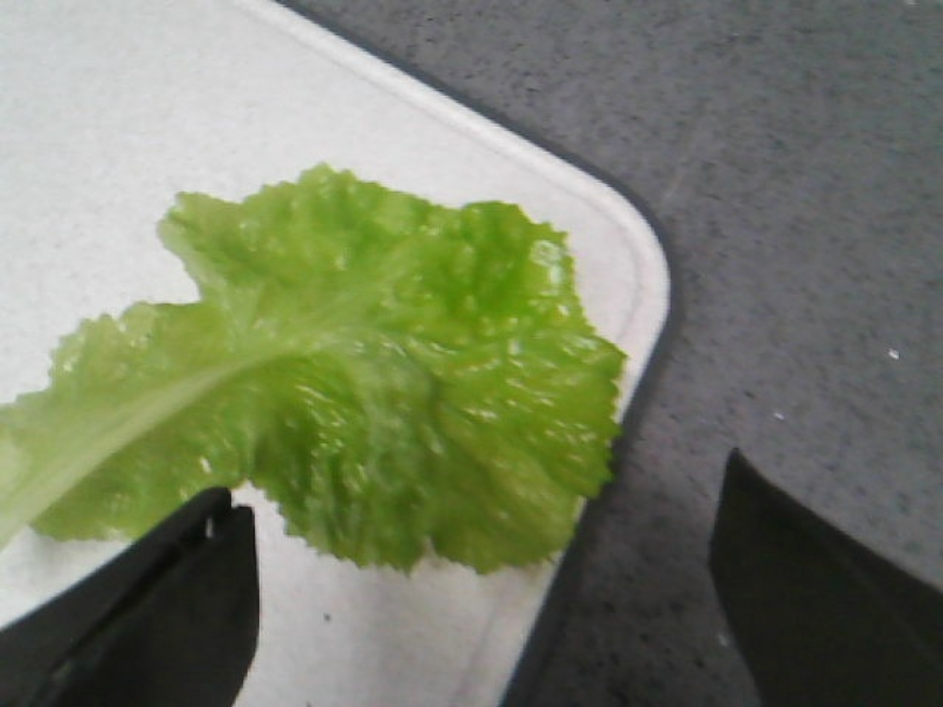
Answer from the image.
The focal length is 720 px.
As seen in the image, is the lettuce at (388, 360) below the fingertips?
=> No
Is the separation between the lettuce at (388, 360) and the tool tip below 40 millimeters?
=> No
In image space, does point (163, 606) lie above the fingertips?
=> No
